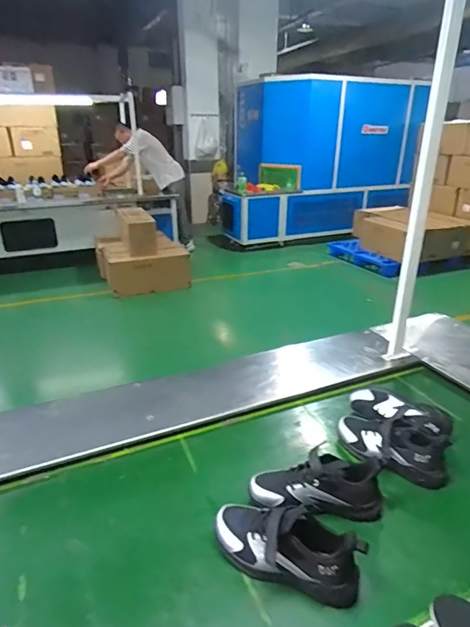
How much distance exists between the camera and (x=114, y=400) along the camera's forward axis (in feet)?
3.464

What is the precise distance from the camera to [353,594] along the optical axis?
625 millimetres

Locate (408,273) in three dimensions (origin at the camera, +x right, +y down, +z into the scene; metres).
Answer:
(0.480, -0.112, 1.150)

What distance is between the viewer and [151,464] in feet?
2.905

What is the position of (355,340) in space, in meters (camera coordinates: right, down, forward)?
(0.395, 0.087, 1.360)

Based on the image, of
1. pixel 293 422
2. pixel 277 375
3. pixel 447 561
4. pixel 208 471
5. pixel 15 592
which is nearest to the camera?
pixel 15 592

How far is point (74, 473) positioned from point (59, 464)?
4.1 centimetres

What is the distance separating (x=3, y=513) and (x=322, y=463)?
593 millimetres

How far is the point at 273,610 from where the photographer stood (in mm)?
625

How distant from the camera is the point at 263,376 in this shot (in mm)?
1157

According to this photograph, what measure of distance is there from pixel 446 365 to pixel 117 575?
40.41 inches

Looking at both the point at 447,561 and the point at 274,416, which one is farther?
the point at 274,416

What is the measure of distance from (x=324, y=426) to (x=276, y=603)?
1.482ft

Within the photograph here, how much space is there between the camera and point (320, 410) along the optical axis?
1.058 m

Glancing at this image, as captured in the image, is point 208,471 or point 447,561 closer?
point 447,561

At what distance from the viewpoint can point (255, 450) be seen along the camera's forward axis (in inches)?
36.21

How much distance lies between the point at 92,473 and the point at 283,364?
59.9cm

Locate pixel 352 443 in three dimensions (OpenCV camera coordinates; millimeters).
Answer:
(256, 285, 907)

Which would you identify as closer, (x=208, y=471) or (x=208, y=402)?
(x=208, y=471)

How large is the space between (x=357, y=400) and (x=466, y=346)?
0.471 metres

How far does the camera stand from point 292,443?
946 mm

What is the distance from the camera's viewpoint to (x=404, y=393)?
3.719 feet

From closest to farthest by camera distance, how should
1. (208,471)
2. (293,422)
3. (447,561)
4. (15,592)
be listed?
(15,592)
(447,561)
(208,471)
(293,422)
